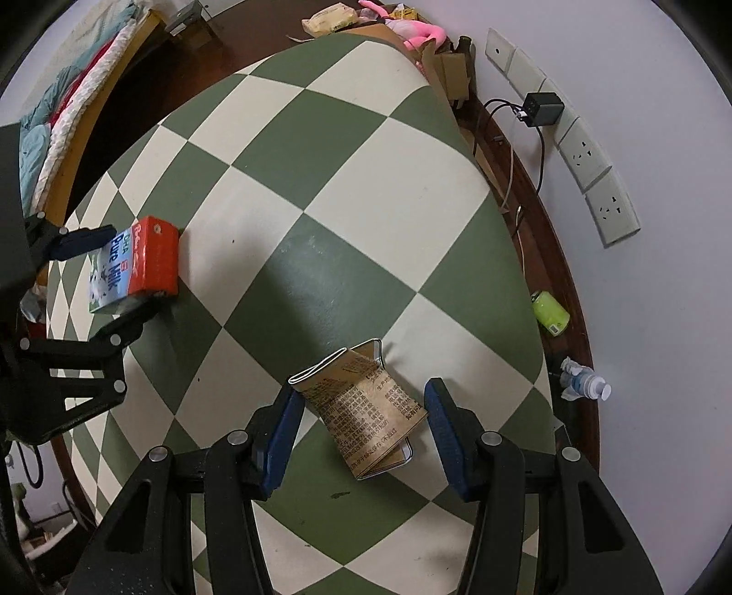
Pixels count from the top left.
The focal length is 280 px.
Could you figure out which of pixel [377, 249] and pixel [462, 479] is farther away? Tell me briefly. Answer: Seen from the camera, of pixel [377, 249] and pixel [462, 479] the further one is pixel [377, 249].
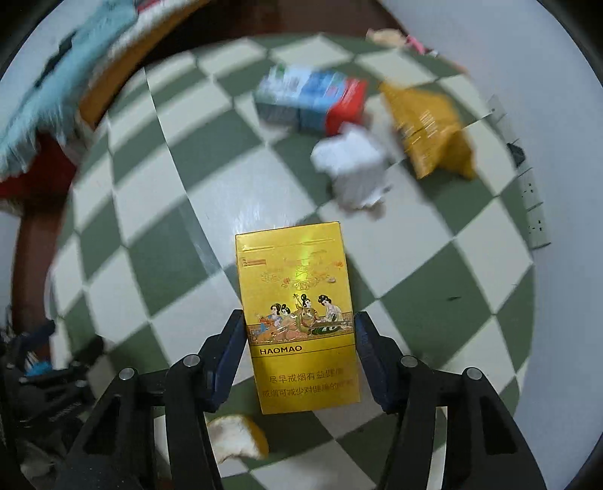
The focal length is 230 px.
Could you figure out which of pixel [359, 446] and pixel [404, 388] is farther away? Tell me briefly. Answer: Seen from the camera, of pixel [359, 446] and pixel [404, 388] the further one is pixel [359, 446].
